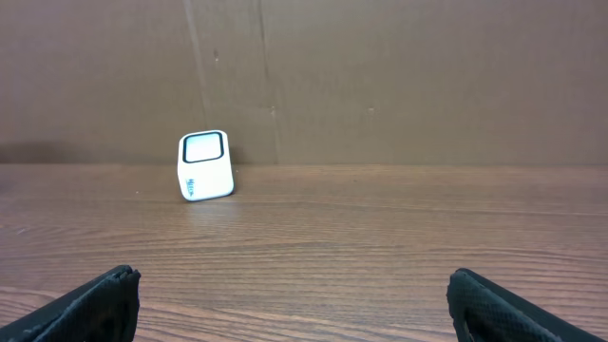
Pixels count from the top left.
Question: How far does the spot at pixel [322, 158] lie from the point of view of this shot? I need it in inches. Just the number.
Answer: 25.3

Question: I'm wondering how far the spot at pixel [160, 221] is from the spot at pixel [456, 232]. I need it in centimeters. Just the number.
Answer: 43.8

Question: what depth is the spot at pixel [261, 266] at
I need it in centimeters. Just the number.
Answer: 37.8

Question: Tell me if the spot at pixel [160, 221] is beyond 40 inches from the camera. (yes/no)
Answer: no

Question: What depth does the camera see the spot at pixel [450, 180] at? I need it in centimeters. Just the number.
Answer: 54.0

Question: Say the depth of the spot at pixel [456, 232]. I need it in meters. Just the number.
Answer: 0.409

